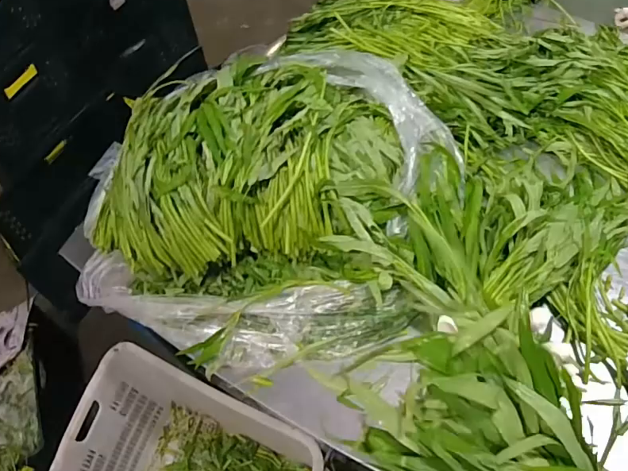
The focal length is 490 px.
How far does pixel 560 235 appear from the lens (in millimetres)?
671

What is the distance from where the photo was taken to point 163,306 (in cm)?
76.0

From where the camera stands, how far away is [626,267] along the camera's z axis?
0.663 meters

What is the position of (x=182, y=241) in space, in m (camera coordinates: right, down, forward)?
(-0.204, 0.005, 0.733)

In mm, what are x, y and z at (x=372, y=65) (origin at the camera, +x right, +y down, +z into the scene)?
(88, -299, 824)

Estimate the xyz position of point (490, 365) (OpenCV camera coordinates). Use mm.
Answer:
(129, 96, 334)

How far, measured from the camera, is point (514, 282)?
612 mm

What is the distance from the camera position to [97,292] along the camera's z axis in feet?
2.866

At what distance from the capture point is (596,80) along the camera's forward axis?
842 millimetres

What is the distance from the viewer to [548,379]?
1.004 feet

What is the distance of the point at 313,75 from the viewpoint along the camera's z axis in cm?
76.1

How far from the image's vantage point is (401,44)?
36.01 inches
